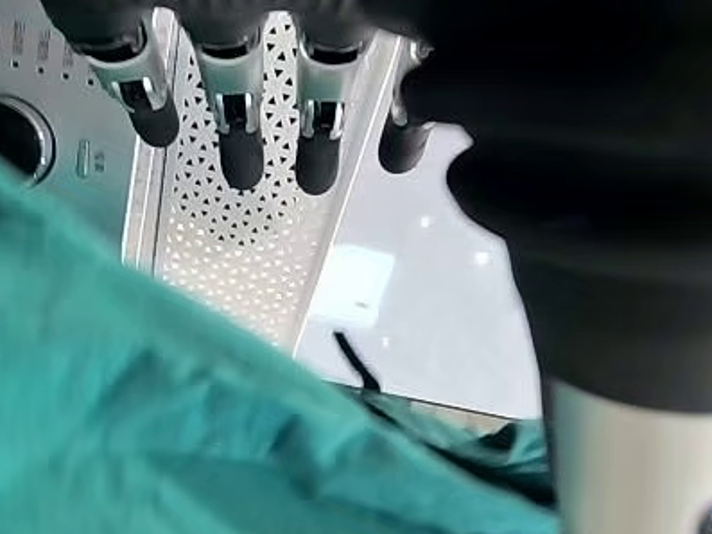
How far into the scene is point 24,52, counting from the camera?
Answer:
0.290 m.
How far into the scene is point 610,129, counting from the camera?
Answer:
0.054 m.
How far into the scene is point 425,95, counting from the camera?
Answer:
0.068 m.
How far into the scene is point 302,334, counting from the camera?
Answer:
0.557 m.
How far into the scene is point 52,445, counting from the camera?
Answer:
0.173 m.
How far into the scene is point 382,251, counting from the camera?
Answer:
0.534 m.
